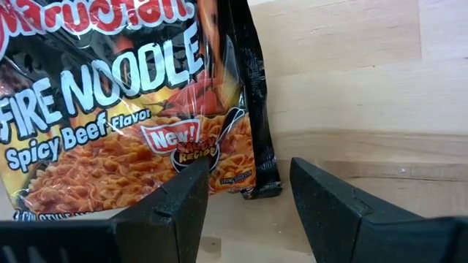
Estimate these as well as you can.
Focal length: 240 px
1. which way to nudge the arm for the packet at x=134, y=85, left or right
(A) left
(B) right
(A)
